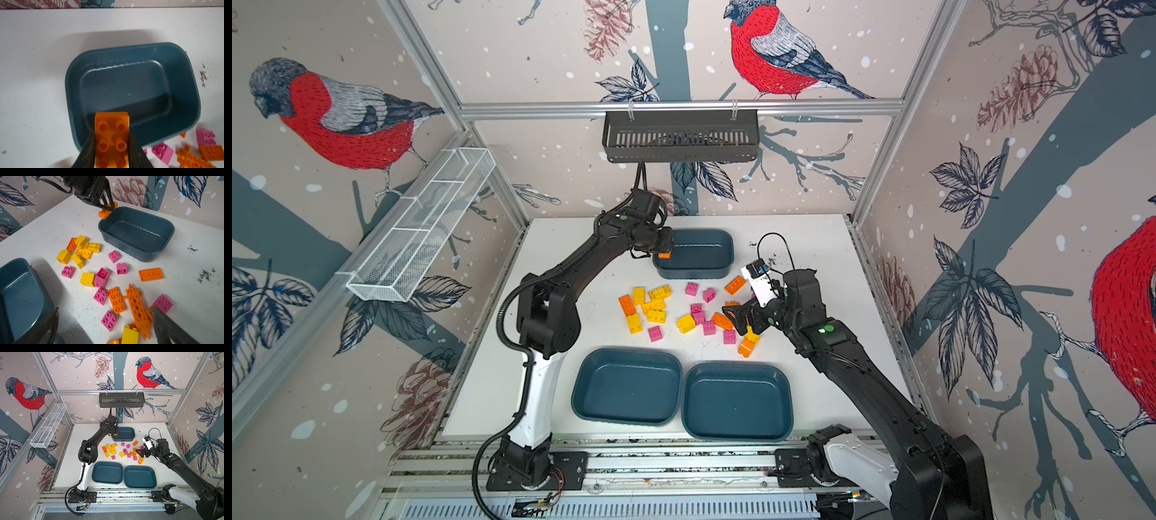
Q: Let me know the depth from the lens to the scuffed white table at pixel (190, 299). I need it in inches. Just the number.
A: 10.4
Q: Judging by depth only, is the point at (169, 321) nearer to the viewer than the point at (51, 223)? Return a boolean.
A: True
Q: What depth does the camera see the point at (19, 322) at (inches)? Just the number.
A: 10.3
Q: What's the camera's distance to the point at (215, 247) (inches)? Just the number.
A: 13.3
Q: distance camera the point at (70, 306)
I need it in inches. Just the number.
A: 11.0
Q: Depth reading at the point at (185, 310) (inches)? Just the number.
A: 10.0
